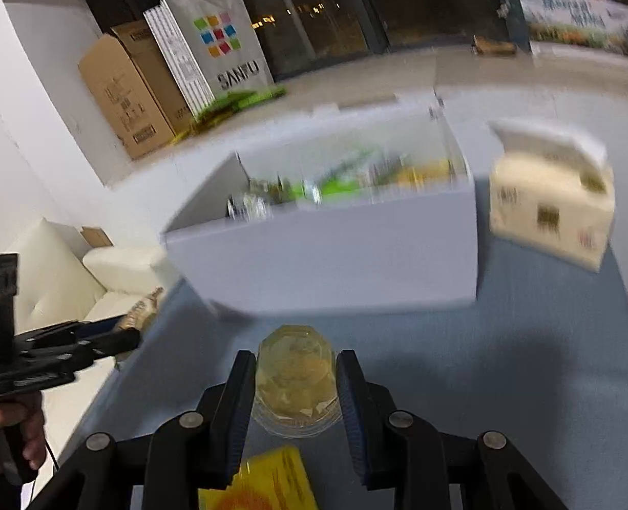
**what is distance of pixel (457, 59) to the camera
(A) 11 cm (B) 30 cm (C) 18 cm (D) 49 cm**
(D)

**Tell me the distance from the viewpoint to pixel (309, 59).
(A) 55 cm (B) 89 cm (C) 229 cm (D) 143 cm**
(B)

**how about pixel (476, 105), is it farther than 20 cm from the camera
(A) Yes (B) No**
(A)

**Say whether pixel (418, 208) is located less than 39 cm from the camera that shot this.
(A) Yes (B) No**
(A)

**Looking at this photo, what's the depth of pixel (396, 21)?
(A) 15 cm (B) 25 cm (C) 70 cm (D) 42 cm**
(C)

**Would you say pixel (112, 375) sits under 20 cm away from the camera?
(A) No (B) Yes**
(A)

